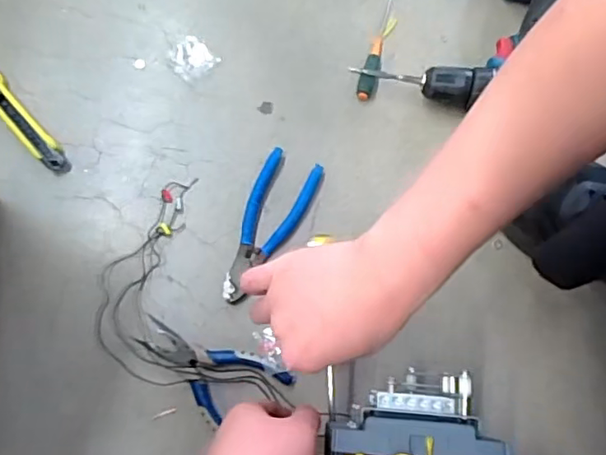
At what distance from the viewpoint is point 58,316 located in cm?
54.6

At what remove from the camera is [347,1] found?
24.96 inches

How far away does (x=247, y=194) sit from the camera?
0.591 metres

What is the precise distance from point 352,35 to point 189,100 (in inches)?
7.79

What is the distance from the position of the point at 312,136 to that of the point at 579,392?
1.184 feet

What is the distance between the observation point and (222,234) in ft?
1.895

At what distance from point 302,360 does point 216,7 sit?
0.434 m

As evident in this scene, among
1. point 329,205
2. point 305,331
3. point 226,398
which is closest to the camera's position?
point 305,331

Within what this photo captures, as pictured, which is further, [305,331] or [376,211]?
[376,211]

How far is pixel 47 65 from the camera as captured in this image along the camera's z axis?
616 mm

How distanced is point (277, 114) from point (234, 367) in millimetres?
270

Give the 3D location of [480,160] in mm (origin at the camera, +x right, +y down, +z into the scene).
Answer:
(105, -40, 333)

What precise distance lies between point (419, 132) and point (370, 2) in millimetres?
160

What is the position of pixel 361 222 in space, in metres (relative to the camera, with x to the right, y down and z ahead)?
(0.061, -0.005, 0.583)

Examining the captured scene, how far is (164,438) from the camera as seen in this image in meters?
0.526

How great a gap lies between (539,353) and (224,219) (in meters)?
0.338

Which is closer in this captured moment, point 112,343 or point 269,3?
point 112,343

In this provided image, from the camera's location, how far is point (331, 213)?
0.580 m

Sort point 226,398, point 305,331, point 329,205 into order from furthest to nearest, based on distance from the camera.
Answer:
point 329,205, point 226,398, point 305,331

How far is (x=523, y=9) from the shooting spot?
0.645 meters

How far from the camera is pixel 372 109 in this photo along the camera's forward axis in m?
0.607

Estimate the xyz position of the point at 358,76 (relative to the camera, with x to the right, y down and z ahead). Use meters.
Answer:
(0.060, -0.164, 0.604)

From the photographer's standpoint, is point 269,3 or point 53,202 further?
point 269,3
